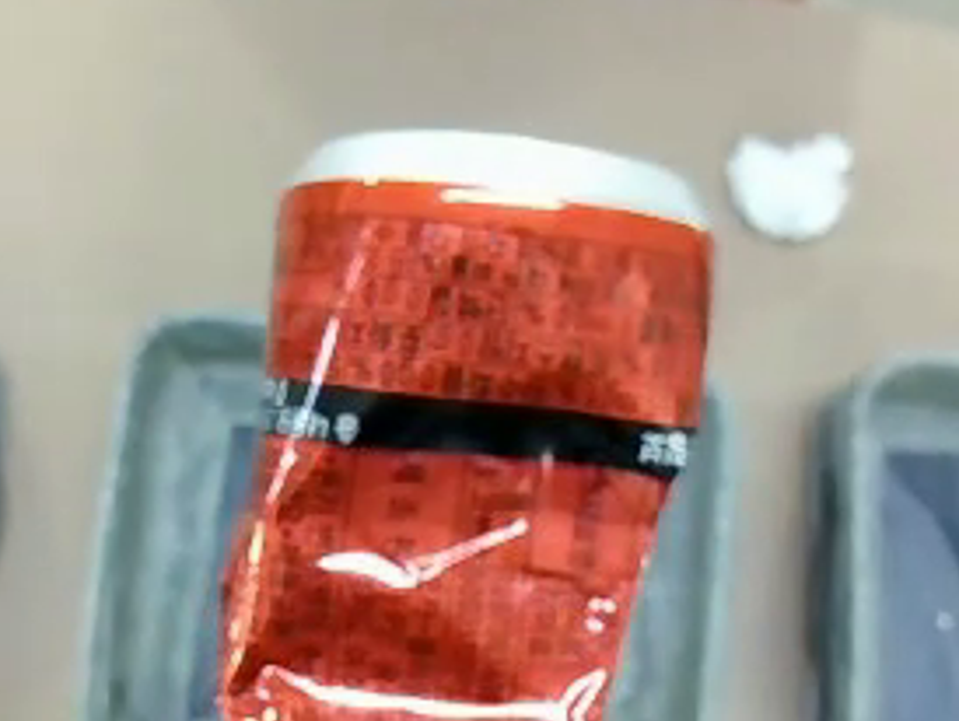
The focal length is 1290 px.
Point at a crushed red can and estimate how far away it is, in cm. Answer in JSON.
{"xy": [488, 323], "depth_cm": 12.9}
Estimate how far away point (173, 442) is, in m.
0.657
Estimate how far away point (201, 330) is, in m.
0.611
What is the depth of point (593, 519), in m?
0.134
